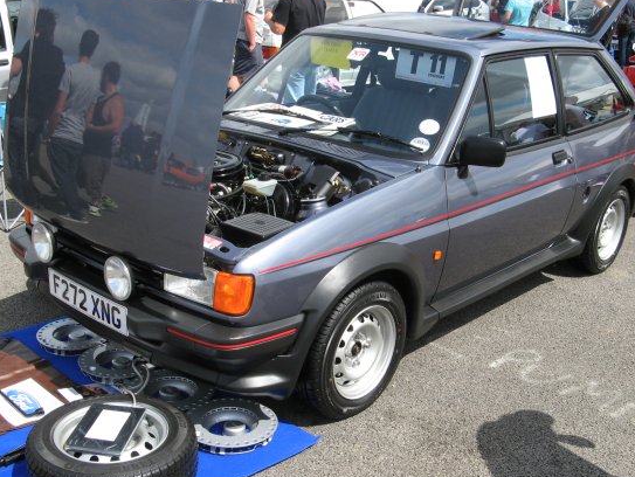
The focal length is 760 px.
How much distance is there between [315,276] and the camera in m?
3.24

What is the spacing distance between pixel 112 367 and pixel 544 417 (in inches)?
85.5

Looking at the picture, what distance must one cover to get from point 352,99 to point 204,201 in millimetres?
1754

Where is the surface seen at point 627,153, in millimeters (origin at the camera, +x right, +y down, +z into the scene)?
(2196, -601, 5421)

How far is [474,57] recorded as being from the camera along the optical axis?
413 cm

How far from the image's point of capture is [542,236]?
15.7 feet

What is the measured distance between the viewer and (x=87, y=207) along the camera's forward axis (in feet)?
10.5

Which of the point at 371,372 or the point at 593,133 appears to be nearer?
the point at 371,372

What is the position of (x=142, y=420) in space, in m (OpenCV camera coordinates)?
(-0.70, 0.73, 3.05)

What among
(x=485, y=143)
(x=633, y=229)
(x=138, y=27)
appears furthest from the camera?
(x=633, y=229)

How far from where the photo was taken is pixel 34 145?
3430mm

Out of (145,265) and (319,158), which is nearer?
(145,265)

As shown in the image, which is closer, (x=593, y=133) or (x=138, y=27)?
(x=138, y=27)

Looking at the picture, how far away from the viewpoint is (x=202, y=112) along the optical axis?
9.31 feet

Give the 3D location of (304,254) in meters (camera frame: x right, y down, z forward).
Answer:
(-0.05, 0.07, 3.21)

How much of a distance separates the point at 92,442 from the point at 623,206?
4.33m

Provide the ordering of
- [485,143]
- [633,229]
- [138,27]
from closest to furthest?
[138,27] < [485,143] < [633,229]

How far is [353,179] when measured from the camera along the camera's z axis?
379 centimetres

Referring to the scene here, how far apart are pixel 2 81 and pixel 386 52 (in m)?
5.35

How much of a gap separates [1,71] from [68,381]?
5.45m

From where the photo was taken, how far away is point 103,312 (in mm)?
3362

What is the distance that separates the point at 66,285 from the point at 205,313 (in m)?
0.85

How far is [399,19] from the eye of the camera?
192 inches
